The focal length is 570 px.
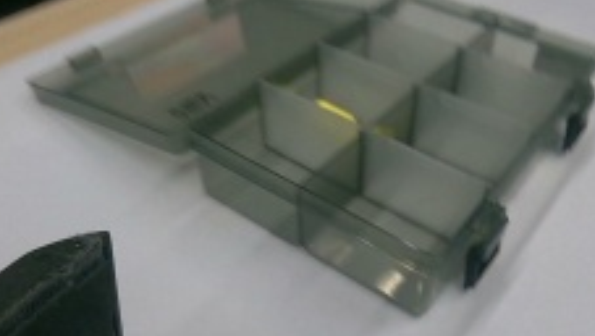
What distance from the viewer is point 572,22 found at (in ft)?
1.414

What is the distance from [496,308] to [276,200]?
107mm

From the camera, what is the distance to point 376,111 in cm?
31.6

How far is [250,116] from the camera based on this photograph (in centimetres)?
29.8

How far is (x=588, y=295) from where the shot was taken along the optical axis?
0.784ft

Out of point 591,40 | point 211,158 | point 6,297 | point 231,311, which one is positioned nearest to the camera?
point 6,297

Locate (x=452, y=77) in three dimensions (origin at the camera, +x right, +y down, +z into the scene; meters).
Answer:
(0.089, -0.051, 0.324)

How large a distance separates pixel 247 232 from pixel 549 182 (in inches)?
6.35

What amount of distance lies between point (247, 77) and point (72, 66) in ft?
0.359

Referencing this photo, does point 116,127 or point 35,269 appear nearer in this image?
point 35,269

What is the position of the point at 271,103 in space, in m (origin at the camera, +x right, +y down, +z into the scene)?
(-0.012, -0.032, 0.292)

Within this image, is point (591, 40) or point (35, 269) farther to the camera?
point (591, 40)

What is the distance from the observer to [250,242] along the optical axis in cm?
26.8

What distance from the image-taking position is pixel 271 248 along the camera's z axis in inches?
10.43

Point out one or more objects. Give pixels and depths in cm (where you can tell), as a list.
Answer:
- box (355, 158): 26.6 cm
- yellow glow (326, 106)

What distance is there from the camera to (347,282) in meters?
0.249

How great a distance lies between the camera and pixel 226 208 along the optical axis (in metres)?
0.285

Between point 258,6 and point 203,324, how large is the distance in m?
0.277
